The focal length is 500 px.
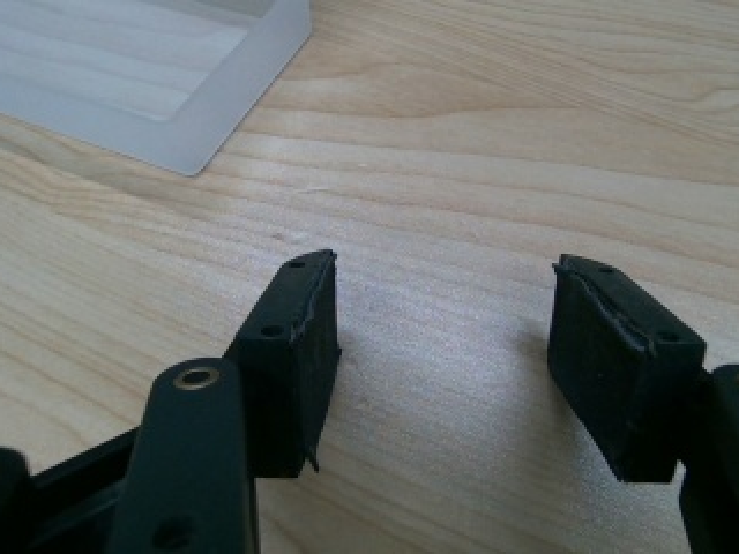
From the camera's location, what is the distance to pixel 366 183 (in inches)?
5.21

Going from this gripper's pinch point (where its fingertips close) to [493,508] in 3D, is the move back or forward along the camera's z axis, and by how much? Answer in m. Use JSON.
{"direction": "back", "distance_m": 0.019}

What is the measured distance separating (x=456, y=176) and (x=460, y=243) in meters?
0.021

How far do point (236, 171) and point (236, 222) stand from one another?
0.017 metres

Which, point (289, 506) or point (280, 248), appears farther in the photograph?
point (280, 248)

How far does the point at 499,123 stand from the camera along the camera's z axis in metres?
0.141

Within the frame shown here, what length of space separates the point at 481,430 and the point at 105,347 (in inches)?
3.27

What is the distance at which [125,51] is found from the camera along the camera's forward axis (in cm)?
16.2

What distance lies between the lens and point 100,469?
0.065 m

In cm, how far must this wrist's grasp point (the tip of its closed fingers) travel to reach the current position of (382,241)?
2.3

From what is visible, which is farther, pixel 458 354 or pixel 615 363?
pixel 458 354

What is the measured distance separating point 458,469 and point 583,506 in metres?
0.024

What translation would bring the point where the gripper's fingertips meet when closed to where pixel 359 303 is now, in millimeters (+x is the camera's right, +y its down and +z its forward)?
(-19, 0, 4)

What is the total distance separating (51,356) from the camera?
0.371 ft

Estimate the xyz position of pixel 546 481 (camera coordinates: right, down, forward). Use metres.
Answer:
(0.034, 0.039, 0.094)

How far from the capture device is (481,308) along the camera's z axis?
113mm

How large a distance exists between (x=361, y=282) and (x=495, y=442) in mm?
46

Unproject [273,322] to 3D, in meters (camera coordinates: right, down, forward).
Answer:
(-0.013, 0.006, 0.072)

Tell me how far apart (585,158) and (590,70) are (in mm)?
37

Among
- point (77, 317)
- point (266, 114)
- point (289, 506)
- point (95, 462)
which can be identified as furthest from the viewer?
point (266, 114)

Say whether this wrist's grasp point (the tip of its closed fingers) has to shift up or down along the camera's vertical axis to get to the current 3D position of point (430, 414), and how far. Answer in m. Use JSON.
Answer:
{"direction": "down", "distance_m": 0.022}

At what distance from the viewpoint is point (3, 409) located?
0.108 metres

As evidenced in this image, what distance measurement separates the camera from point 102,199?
0.134m

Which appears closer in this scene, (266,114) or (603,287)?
(603,287)

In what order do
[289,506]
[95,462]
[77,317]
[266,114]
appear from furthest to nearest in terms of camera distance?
[266,114] → [77,317] → [289,506] → [95,462]

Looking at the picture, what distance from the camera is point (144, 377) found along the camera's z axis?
0.110 m

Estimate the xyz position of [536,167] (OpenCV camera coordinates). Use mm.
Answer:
(45, -30, 133)
